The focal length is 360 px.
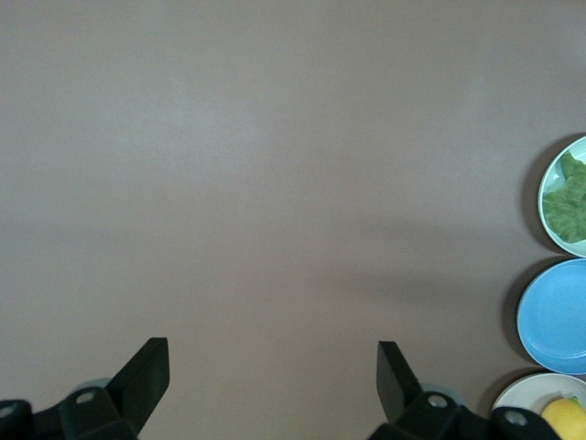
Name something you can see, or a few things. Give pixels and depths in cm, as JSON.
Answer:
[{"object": "lettuce", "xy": [569, 203], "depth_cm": 55.5}, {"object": "lemon", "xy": [565, 418], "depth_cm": 58.2}, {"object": "mint plate", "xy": [546, 184], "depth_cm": 56.2}]

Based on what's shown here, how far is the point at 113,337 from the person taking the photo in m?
0.618

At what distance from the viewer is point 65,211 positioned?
591 mm

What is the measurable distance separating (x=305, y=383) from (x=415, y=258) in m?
0.290

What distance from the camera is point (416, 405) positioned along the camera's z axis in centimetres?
10.4

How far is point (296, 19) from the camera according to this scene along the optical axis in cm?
54.4

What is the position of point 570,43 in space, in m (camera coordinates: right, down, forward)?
(0.420, -0.275, 0.539)

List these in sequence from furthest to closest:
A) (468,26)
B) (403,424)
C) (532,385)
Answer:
(532,385) > (468,26) > (403,424)

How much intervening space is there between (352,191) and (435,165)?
138 mm

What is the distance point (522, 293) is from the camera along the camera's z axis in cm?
59.3

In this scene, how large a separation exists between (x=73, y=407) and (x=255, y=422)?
612mm

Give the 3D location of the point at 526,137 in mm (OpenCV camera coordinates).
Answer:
(366, -138, 559)

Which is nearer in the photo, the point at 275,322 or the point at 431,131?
the point at 431,131

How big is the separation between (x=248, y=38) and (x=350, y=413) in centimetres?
65.3

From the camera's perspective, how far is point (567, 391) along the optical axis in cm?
59.5

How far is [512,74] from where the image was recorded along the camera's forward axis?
0.547 m

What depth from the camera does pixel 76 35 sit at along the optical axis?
1.815ft

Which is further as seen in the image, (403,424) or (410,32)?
(410,32)
